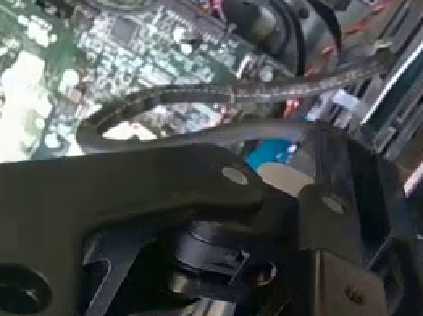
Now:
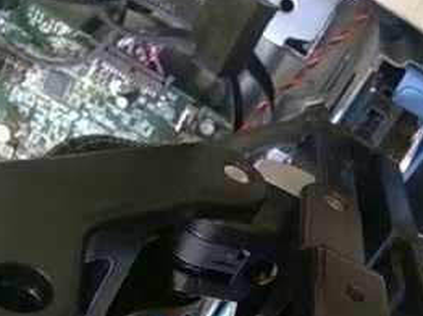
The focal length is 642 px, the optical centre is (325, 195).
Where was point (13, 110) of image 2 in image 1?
[81, 56]
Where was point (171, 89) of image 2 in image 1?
[233, 36]
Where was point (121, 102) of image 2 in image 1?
[186, 48]
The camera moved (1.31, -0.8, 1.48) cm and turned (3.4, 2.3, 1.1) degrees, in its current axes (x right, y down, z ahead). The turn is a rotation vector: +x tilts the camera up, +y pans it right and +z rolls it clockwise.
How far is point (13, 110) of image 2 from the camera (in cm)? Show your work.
In image 1: (81, 56)
Lens distortion: small
With the camera's turn undone = (81, 56) rotated by (-3.4, -2.3, -1.1) degrees = (52, 98)
Parallax in x = 52 - 13 = 39 px
Pixels from centre = 52 - 325 = -273 px
Depth = (focal length * move right - pixels from centre * move ahead) / parallax = (642 * 1.31 - (-273) * 1.48) / 39 = (841.02 - (-404.04)) / 39 = 1245.06 / 39 = 31.9 cm
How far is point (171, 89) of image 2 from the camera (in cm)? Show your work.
In image 1: (233, 36)
Lens distortion: small
With the camera's turn undone = (233, 36) rotated by (-3.4, -2.3, -1.1) degrees = (205, 77)
Parallax in x = 205 - 171 = 34 px
Pixels from centre = 205 - 325 = -120 px
Depth = (focal length * move right - pixels from centre * move ahead) / parallax = (642 * 1.31 - (-120) * 1.48) / 34 = (841.02 - (-177.6)) / 34 = 1018.62 / 34 = 30.0 cm
